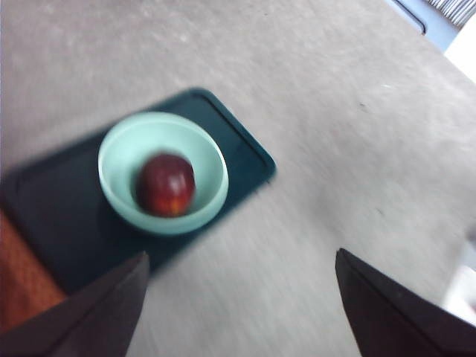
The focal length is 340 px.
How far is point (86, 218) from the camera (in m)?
0.331
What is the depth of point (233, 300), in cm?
34.5
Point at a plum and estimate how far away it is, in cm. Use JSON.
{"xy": [165, 184], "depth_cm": 31.7}
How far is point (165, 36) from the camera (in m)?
0.494
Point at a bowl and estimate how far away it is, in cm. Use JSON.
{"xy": [213, 161], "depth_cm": 36.7}
